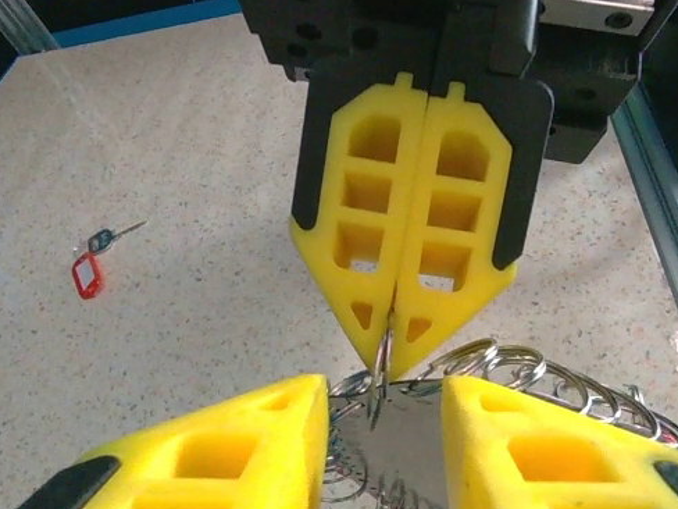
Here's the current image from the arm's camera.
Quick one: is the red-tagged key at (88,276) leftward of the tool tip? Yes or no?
Yes.
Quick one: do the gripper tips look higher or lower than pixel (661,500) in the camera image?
Higher.
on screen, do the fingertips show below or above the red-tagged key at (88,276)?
Below.
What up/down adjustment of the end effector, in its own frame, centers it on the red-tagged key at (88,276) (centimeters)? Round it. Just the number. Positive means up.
-18
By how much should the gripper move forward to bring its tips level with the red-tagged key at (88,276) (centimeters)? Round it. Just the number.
29
